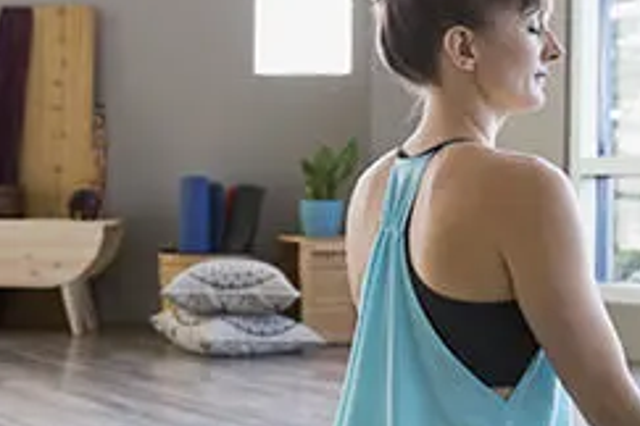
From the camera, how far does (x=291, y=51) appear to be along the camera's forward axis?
590 cm

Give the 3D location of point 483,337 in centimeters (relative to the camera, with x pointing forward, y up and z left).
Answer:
(151, -15, -19)

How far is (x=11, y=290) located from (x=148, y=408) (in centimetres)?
256

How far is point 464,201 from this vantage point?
1488mm

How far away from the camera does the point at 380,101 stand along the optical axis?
5585 millimetres

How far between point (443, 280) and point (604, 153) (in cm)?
365

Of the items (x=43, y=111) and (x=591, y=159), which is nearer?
(x=591, y=159)

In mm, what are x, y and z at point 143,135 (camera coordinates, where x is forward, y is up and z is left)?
(5948, 360, 818)

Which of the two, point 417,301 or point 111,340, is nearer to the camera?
point 417,301

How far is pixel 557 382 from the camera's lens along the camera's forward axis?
154 centimetres

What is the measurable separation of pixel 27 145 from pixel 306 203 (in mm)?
1495

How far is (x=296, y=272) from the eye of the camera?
18.4ft

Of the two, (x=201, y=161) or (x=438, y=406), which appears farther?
(x=201, y=161)

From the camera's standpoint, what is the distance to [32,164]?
19.4 ft

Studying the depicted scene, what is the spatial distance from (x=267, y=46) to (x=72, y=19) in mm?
904

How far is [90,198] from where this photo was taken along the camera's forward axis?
5.50 metres

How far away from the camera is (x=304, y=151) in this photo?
5788 millimetres

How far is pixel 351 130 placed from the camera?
5747 mm

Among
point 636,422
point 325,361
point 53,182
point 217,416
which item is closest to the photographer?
point 636,422

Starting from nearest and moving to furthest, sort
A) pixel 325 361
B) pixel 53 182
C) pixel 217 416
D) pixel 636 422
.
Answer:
1. pixel 636 422
2. pixel 217 416
3. pixel 325 361
4. pixel 53 182

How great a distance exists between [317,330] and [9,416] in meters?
1.95

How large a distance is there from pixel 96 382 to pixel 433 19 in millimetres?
2735

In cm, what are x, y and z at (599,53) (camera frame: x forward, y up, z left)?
(503, 62, -108)
